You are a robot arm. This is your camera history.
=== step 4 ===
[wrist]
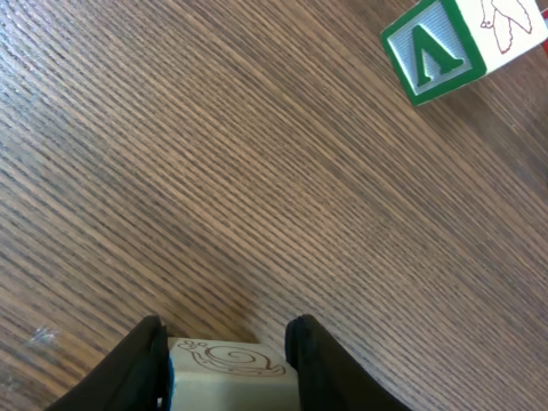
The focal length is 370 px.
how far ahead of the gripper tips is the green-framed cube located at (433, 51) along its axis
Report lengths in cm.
5.8 cm.
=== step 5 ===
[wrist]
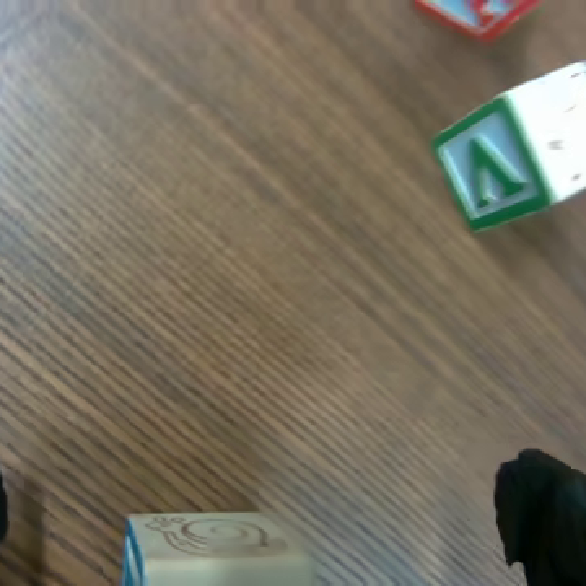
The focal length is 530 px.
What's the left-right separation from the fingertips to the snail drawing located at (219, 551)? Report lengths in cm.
0.6 cm left.
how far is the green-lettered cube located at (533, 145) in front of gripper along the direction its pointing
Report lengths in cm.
5.8 cm.
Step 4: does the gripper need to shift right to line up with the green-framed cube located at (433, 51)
Yes.
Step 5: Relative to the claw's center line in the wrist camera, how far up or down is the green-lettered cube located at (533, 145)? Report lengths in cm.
4.9 cm up.
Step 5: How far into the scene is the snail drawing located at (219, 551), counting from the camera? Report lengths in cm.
9.3 cm.
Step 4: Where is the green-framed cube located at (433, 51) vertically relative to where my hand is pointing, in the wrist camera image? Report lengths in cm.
6.5 cm up.
